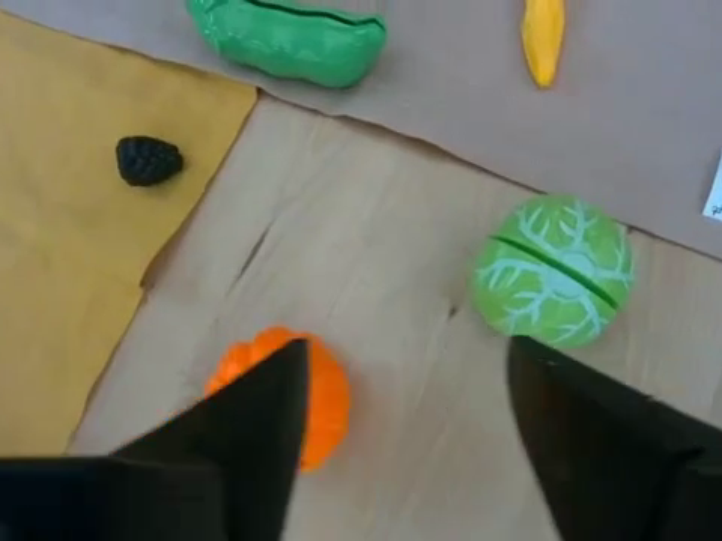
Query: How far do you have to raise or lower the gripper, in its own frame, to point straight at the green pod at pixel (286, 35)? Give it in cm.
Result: up: 8.0 cm
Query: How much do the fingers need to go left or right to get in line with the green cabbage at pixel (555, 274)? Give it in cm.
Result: right: 5.2 cm
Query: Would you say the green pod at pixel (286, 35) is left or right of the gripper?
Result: left
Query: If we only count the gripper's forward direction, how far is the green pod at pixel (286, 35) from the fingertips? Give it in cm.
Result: around 12.6 cm
